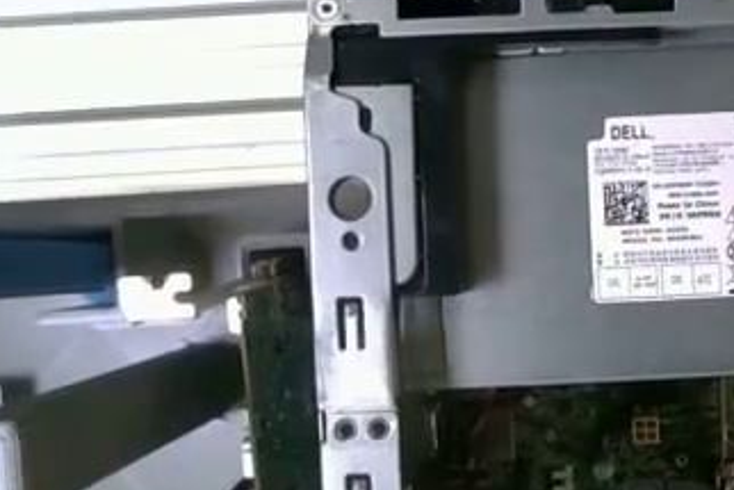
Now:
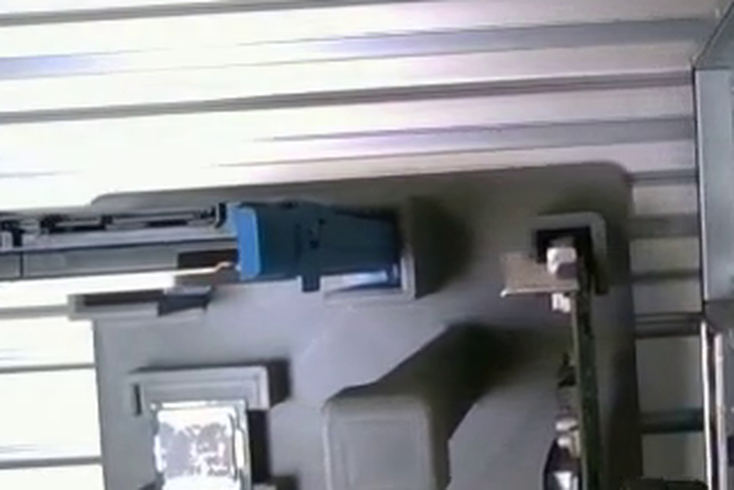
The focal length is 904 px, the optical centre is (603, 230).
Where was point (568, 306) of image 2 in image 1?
[239, 328]
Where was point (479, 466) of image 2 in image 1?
[219, 484]
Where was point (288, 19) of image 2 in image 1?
[32, 37]
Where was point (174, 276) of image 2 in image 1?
out of view
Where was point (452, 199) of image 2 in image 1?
[192, 217]
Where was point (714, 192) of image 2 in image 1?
hidden
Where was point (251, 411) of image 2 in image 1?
out of view
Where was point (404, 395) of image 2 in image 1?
out of view
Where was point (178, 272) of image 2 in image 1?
out of view
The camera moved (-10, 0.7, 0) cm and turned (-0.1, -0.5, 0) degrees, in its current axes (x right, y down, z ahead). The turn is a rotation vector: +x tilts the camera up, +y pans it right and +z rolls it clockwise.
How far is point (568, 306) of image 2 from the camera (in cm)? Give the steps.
Match in image 1: (239, 328)
Lens distortion: small
With the camera's turn undone = (239, 328) rotated by (0.1, 0.5, 0) degrees = (248, 326)
Disparity in x = 248 - 568 = -320 px
Pixels from centre = 248 - 603 = -355 px
Depth = (focal length * move right - pixels from centre * move ahead) / disparity = (904 * (-10) - (-355) * 0) / (-320) = (-9040 - 0) / (-320) = -9040 / (-320) = 28.2 cm
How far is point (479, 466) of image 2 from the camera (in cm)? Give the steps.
Match in image 1: (219, 484)
Lens distortion: small
With the camera's turn undone = (219, 484) rotated by (0.1, 0.5, 0) degrees = (228, 481)
Disparity in x = 228 - 479 = -251 px
Pixels from centre = 228 - 603 = -375 px
Depth = (focal length * move right - pixels from centre * move ahead) / disparity = (904 * (-10) - (-375) * 0) / (-251) = (-9040 - 0) / (-251) = -9040 / (-251) = 36.0 cm
